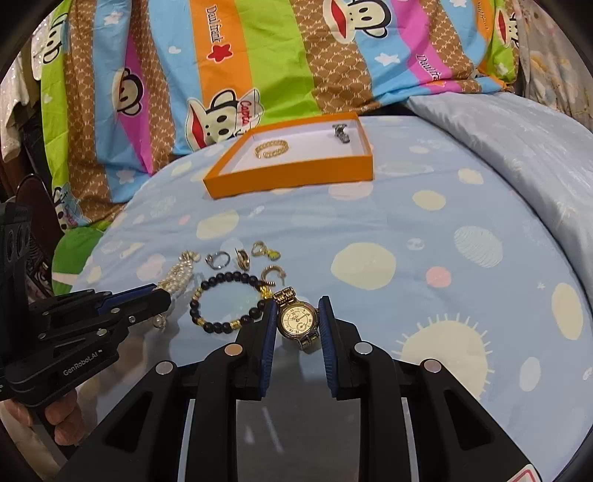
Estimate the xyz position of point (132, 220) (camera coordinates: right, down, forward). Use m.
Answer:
(-0.290, -0.051, 0.325)

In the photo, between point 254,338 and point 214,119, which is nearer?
point 254,338

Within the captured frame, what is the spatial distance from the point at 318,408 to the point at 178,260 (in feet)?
0.649

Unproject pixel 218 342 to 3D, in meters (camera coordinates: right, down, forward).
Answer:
(-0.057, 0.066, 0.148)

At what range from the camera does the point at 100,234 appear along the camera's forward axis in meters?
0.464

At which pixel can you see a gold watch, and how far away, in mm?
(299,320), 116 mm

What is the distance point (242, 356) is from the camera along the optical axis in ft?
0.242

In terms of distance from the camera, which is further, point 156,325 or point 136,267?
point 136,267

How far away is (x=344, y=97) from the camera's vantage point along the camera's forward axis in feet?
1.456

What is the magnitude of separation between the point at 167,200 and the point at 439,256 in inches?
15.05

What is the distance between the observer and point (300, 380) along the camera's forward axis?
0.120m

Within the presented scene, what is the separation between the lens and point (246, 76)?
0.442 meters

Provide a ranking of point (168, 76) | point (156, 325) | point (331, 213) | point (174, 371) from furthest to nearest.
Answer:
point (168, 76)
point (331, 213)
point (156, 325)
point (174, 371)

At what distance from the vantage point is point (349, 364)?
2.83 inches

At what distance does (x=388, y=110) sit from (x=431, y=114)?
13.4cm

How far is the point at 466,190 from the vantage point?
196 mm

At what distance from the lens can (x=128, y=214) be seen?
0.352 metres

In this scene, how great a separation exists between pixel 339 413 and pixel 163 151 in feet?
2.228
